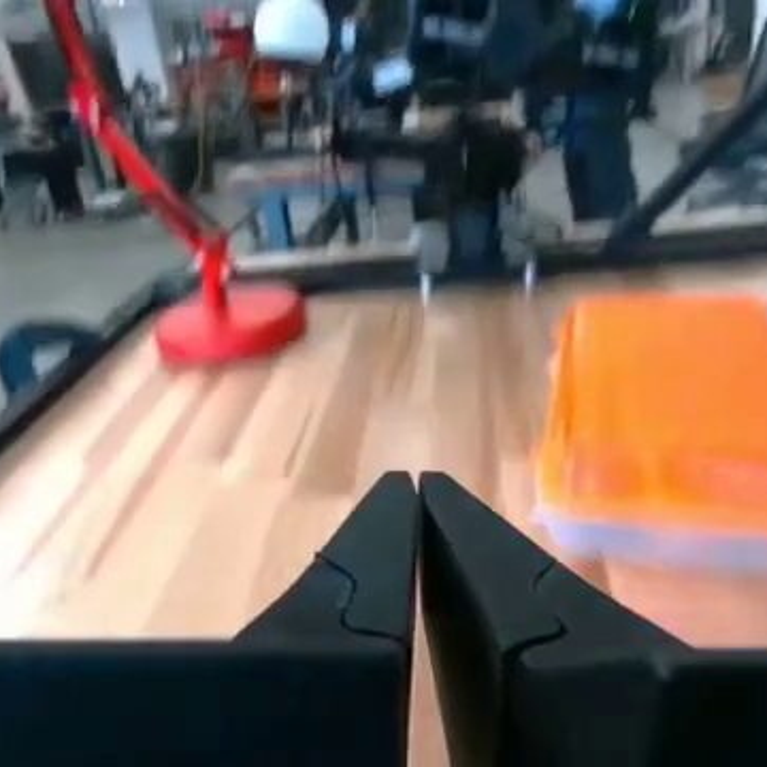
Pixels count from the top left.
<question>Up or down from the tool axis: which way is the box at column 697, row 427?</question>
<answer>Down.</answer>
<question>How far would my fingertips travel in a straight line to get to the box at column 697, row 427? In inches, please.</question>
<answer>Approximately 10.2 in.</answer>
